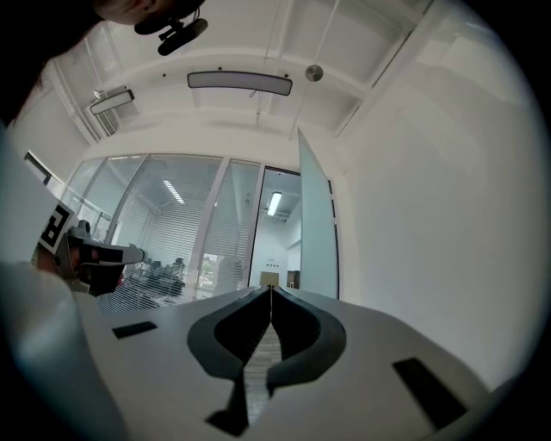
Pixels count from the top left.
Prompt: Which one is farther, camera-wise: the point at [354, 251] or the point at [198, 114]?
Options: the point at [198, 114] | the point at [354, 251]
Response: the point at [198, 114]

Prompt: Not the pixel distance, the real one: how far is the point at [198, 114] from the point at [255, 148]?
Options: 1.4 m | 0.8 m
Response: 1.4 m

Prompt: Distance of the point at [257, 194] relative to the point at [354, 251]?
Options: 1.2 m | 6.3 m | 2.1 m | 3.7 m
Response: 1.2 m

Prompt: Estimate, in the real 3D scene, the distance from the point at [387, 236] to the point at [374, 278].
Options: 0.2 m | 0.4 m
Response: 0.4 m

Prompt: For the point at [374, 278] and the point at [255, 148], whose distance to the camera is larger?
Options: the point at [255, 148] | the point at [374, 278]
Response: the point at [255, 148]

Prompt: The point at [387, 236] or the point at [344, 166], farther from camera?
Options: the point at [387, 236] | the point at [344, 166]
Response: the point at [344, 166]

